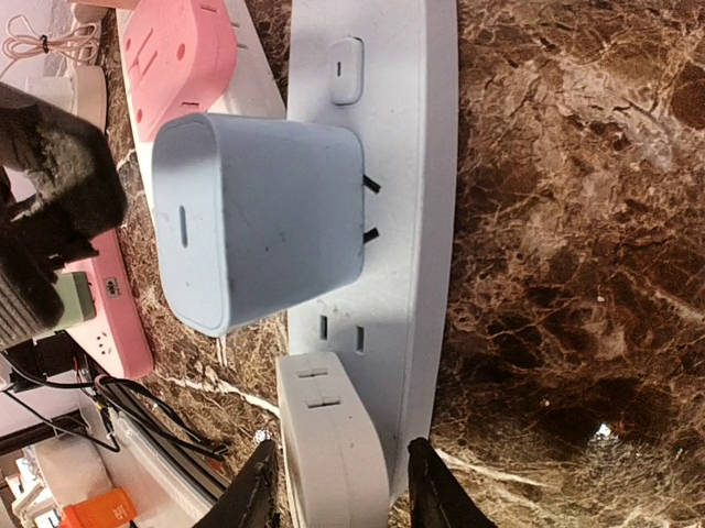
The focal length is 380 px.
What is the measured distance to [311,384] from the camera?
0.088 m

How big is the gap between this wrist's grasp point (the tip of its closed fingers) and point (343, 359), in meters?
0.027

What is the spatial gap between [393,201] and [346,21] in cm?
5.0

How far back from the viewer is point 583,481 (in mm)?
91

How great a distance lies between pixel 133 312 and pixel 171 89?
21.9 cm

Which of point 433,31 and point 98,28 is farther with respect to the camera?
point 98,28

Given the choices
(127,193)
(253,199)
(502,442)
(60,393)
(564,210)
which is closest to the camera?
(253,199)

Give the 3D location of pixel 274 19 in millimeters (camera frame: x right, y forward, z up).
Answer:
(-28, 133, 103)

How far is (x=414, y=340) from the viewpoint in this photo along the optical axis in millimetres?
90

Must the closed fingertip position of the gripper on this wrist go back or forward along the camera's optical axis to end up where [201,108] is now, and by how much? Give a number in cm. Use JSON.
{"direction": "forward", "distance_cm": 2.2}

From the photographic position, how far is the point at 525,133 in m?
0.089

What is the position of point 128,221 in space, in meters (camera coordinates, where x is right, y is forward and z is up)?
(-0.164, 0.256, 0.033)

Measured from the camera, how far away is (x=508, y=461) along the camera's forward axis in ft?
0.353

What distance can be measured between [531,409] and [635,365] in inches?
1.38

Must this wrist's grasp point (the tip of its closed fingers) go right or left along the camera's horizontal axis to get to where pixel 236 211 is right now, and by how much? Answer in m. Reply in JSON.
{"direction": "left", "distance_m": 0.018}

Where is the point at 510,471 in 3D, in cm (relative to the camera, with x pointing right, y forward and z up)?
(5.7, 10.7, -7.1)

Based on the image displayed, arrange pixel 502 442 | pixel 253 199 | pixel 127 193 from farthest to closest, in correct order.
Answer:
pixel 127 193
pixel 502 442
pixel 253 199

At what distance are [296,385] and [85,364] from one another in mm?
532

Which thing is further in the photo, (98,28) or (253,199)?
(98,28)

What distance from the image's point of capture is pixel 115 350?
0.247 metres

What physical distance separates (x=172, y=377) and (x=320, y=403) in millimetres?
219

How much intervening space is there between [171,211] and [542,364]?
10.4 centimetres

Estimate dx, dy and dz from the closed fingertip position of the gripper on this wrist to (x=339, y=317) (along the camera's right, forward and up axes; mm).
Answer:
(-1, 8, 38)

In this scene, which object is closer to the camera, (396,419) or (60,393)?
(396,419)

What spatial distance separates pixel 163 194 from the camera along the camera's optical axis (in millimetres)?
68

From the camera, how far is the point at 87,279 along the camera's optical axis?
0.841ft

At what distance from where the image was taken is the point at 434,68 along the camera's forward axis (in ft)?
0.258
